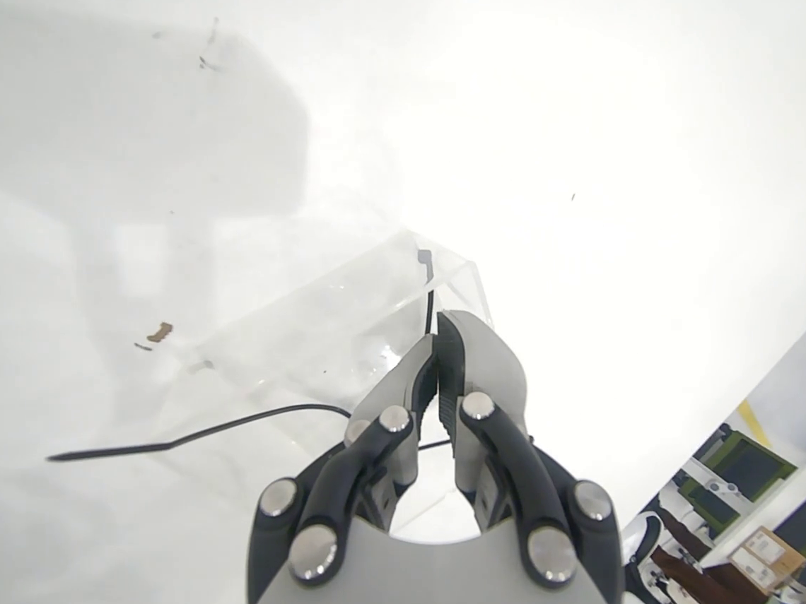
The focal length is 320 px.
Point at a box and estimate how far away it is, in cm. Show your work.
Location: (764, 559)
Opposite edges: (749, 578), (784, 542)
Apparent span = sqrt((784 - 749)^2 + (578 - 542)^2) = 50 px
True span ≈ 22.1 cm
Distance from the camera = focal length * true span / apparent span = 320 * 22.1 / 50 = 141.4 cm
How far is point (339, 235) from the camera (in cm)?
11.0
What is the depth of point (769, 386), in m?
2.334
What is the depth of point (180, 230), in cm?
9.2
